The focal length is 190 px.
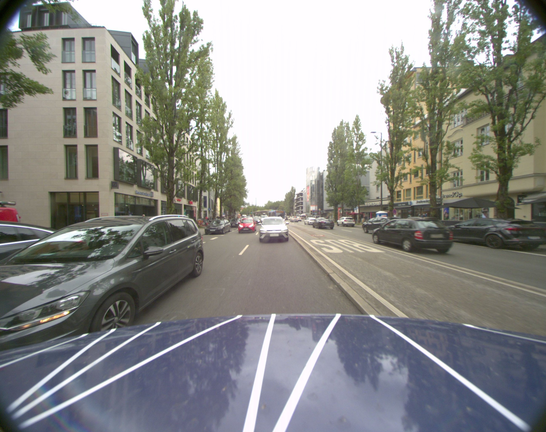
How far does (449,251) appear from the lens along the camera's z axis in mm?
6512

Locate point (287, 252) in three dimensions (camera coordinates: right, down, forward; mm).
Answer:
(640, 1585, 8883)

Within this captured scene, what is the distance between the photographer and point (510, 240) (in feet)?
28.8

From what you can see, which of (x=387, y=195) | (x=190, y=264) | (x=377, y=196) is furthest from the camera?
(x=377, y=196)

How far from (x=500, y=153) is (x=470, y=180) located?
10.7 m

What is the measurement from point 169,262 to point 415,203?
1437 inches

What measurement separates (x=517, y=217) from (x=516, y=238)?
1441 centimetres

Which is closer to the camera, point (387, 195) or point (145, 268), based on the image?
point (145, 268)

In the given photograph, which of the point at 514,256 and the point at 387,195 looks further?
the point at 387,195

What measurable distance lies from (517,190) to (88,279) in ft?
92.0

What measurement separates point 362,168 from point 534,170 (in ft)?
73.1

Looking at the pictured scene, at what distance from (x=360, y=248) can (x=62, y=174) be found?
25726mm

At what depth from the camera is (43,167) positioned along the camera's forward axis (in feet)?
58.0

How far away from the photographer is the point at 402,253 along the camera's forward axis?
8.67 m

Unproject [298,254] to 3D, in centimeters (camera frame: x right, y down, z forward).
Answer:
(104, 157, 823)

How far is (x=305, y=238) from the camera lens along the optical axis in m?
13.3

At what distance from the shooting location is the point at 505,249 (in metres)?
10.2

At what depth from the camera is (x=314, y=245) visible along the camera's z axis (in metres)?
9.96

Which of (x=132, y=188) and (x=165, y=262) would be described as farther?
(x=132, y=188)

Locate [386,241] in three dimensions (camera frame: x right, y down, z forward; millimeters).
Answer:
(5556, 1172, 9501)

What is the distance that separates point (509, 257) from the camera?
7962 mm

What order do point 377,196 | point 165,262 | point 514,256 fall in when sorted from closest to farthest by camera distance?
1. point 165,262
2. point 514,256
3. point 377,196

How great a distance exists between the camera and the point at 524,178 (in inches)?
647
